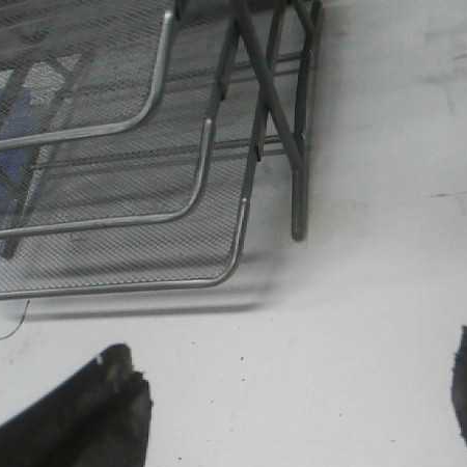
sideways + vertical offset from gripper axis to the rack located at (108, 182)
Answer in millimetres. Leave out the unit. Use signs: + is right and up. [-169, -47]
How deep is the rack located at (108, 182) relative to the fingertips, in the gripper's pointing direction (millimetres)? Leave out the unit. 360
